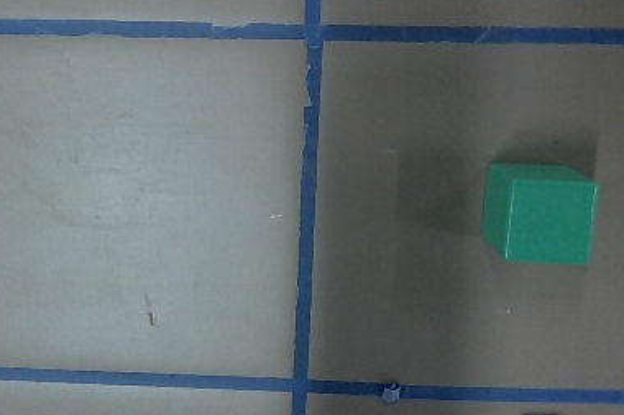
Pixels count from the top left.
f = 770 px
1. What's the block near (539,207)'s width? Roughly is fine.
6 cm
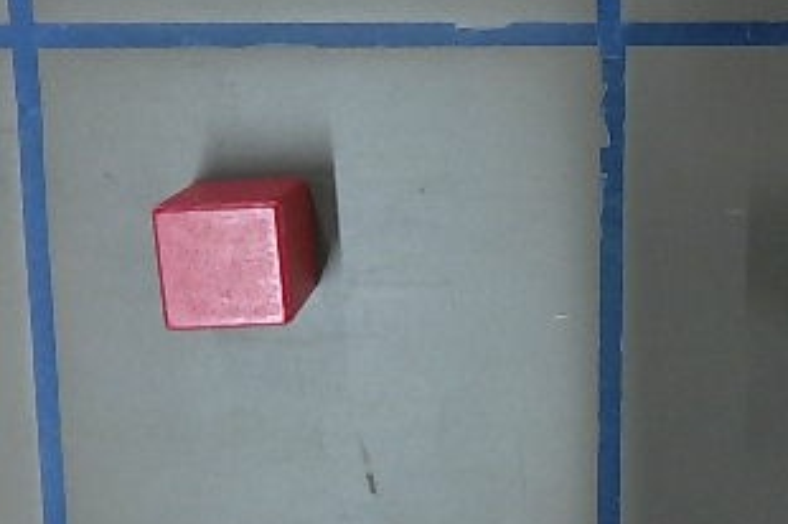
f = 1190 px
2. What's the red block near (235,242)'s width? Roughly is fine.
6 cm
